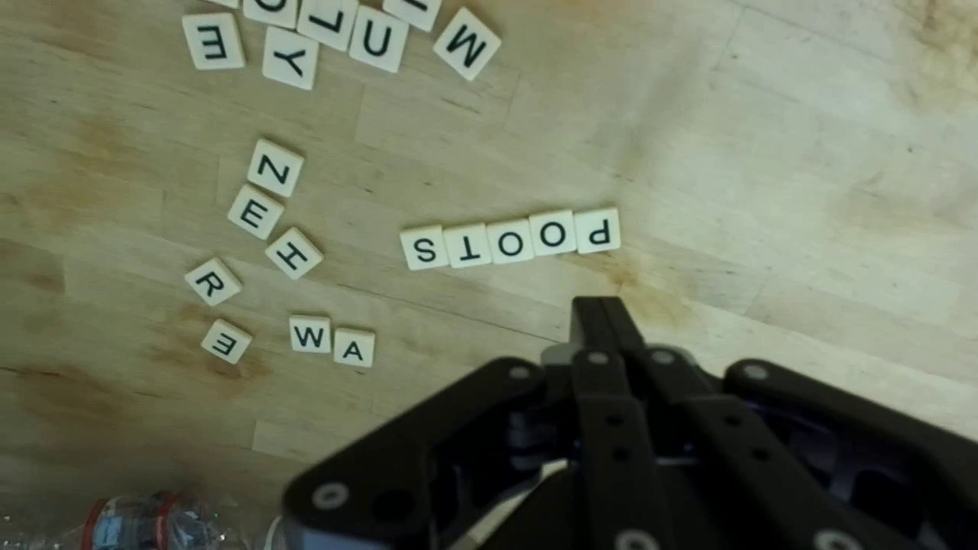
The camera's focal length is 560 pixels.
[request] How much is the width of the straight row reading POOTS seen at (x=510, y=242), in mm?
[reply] 18 millimetres.
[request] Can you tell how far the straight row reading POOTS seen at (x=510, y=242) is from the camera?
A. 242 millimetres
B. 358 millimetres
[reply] A.
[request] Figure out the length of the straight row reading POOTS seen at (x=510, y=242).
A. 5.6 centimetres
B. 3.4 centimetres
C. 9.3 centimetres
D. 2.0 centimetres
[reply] C.
